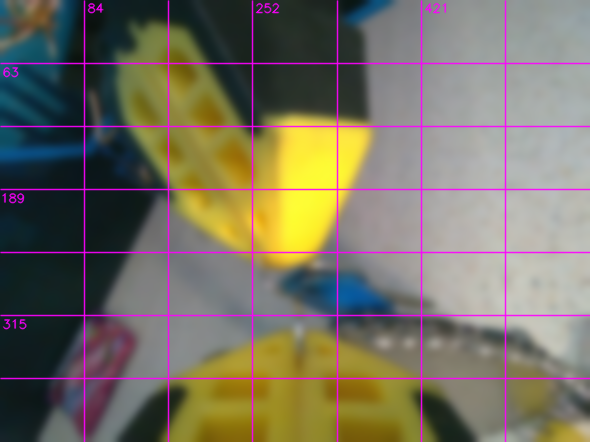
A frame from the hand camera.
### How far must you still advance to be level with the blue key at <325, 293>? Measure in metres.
About 0.011 m

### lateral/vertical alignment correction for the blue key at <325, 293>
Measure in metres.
Right by 0.007 m, then up by 0.011 m

